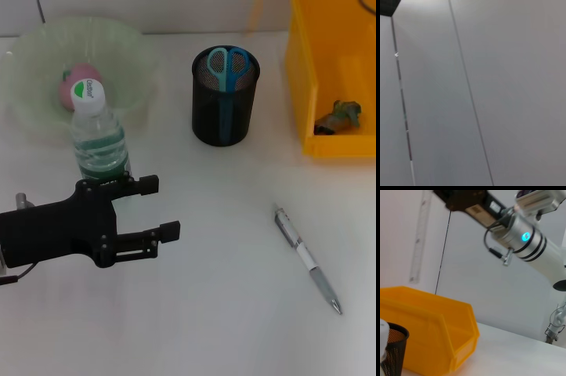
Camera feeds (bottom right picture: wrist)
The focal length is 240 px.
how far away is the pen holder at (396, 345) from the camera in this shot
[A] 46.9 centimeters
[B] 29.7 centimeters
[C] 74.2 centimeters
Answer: [B]
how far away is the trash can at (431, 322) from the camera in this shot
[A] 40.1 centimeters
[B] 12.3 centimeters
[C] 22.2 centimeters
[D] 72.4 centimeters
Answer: [A]
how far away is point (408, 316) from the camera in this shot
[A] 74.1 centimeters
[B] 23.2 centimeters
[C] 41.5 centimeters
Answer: [C]
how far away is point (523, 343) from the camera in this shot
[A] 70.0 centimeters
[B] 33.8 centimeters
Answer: [A]
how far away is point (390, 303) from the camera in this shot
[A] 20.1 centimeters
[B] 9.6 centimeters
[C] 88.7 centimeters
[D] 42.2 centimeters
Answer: [D]
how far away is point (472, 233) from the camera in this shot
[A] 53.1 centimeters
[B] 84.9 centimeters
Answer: [B]
